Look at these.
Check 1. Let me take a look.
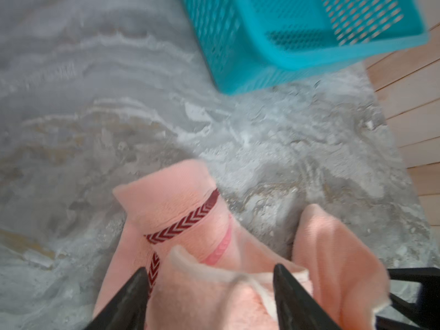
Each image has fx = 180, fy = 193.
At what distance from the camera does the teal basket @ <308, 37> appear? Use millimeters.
341 millimeters

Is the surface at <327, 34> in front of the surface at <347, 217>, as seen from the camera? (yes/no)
no

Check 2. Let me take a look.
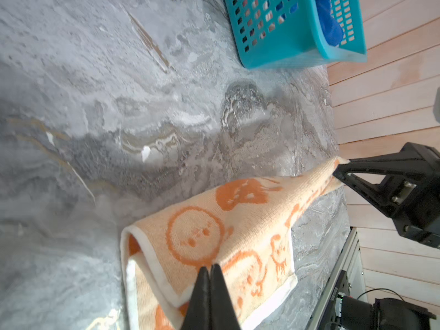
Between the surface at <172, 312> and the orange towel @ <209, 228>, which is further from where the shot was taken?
the orange towel @ <209, 228>

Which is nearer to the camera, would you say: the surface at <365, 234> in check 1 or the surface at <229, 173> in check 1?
the surface at <229, 173> in check 1

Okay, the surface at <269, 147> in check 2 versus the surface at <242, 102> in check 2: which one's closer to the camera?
the surface at <242, 102> in check 2

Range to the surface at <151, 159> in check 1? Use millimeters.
182 millimeters

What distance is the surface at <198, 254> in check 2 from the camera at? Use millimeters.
121 millimeters

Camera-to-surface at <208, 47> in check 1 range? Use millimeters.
211 millimeters

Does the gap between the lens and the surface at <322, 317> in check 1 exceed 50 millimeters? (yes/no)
yes

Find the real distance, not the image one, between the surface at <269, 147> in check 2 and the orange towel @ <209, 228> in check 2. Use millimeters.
196 millimeters

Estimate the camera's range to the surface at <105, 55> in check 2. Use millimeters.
140 millimeters

